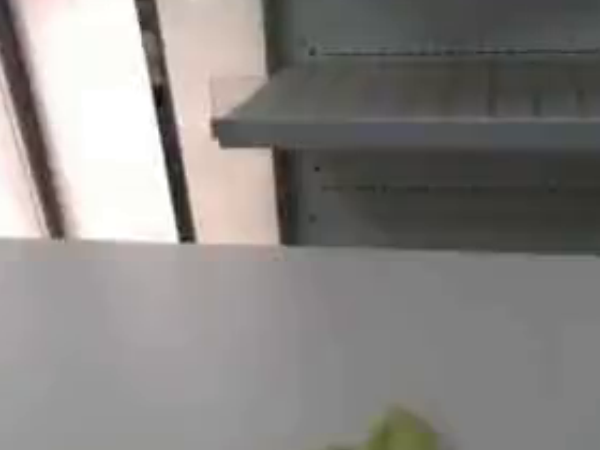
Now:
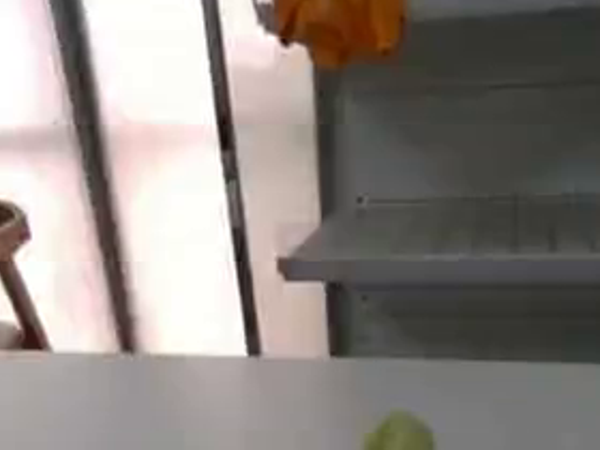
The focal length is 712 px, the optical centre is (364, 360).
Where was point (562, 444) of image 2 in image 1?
[591, 383]
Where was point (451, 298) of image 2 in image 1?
[415, 172]
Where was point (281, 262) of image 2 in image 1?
[217, 125]
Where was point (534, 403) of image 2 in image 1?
[544, 318]
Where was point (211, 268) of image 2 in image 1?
[143, 134]
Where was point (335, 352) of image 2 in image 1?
[286, 237]
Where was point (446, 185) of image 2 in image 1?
[413, 35]
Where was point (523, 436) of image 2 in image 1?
[534, 368]
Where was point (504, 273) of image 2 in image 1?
[481, 140]
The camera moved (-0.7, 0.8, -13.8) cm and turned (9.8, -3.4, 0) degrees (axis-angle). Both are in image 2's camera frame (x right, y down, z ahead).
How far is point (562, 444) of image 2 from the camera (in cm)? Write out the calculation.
Same point in image 1: (591, 383)
Lens distortion: small
With the camera's turn undone = (591, 383) rotated by (-9.8, 3.4, 0) degrees = (644, 509)
Parallax in x = 644 - 562 = 82 px
Pixels from centre = 644 - 364 = 280 px
Depth = (focal length * move right - pixels from centre * move ahead) / parallax = (712 * (-0.7) - 280 * (-13.8)) / 82 = (-498.4 - (-3864)) / 82 = 3365.6 / 82 = 41.0 cm
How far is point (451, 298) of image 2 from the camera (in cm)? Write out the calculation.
Same point in image 1: (415, 172)
Lens distortion: small
With the camera's turn undone = (415, 172) rotated by (-9.8, 3.4, 0) degrees = (456, 297)
Parallax in x = 456 - 451 = 5 px, too small to triangulate
Estimated depth: about 143.3 cm
